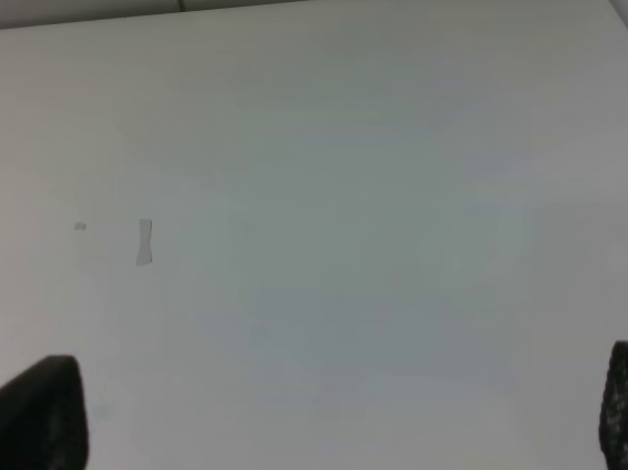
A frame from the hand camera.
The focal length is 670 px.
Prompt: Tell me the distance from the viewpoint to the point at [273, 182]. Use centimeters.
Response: around 53.3 cm

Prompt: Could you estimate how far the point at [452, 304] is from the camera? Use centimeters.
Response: around 45.5 cm

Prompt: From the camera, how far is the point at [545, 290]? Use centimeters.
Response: around 46.0 cm

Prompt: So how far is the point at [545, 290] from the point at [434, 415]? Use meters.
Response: around 0.124 m

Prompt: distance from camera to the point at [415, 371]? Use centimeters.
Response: around 42.4 cm

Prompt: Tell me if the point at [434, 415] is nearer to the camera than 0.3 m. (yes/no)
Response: no

